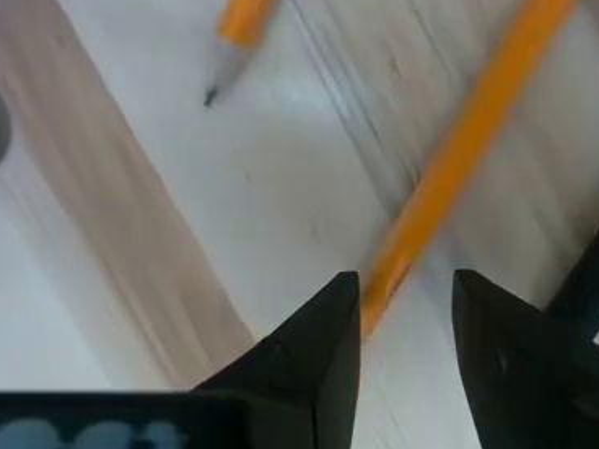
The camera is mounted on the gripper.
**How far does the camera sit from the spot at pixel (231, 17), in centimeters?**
10.6

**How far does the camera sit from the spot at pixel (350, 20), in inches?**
4.1

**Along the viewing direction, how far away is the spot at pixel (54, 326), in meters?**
0.150

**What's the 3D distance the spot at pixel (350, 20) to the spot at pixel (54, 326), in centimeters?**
11.1

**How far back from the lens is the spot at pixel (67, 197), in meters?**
0.136

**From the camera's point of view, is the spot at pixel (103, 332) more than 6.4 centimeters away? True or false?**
True

